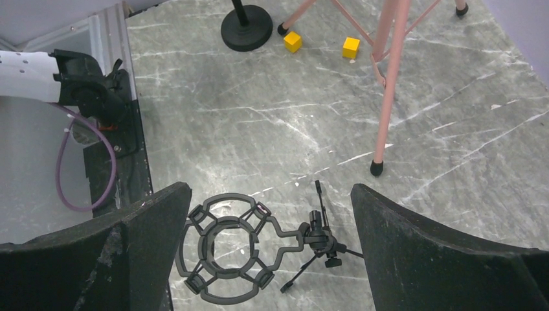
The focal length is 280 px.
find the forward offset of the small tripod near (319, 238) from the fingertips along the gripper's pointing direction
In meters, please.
~0.024 meters
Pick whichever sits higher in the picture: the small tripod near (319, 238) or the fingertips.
the fingertips
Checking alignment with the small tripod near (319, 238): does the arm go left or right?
right
